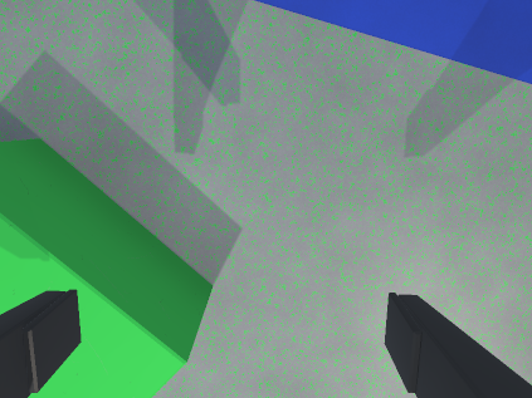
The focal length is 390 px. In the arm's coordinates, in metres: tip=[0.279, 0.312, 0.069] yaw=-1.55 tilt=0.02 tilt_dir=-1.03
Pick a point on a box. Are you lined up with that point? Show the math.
Box: at (19, 247)
Spot straight below the gripper: (250, 231)
Gap right in the picture ≈ -0.069 m
Gap up in the picture ≈ 0.012 m, ignoring height (the point only appears below the landing spot because of the viewpoint)
Picture right, in the arm's axes = (cos(yaw), sin(yaw)) = (cos(-1.55), sin(-1.55)) = (0.021, -1.000)
Picture up, in the arm's axes = (-sin(yaw), cos(yaw)) = (1.000, 0.021)
Move = gap right × picture right + gap up × picture up = -0.069 × (0.021, -1.000) + 0.012 × (1.000, 0.021) = (0.011, 0.069) m
New position = tip + move = (0.279, 0.312) + (0.011, 0.069) = (0.290, 0.381) m
Length of the move = √(0.011² + 0.069²) = 0.070 m
Lined up (within 0.02 m)? 0.070 ≥ 0.02, so no
